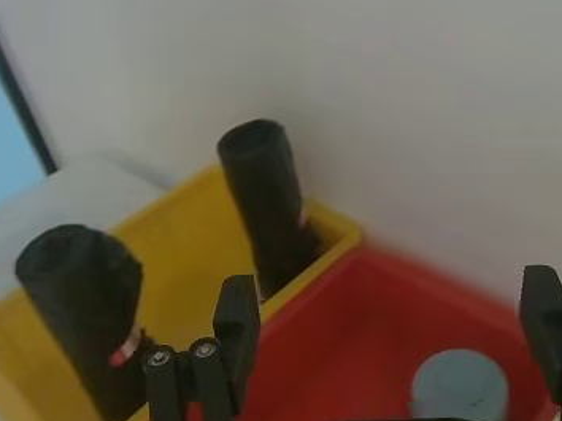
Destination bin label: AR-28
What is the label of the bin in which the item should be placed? AR-28
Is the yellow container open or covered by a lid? The yellow container is open at the top.
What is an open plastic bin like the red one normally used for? It is normally used for holding, sorting or storing items.
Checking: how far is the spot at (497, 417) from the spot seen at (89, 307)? 221 millimetres
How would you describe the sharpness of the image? The image is rather soft and blurry, with little fine detail visible.
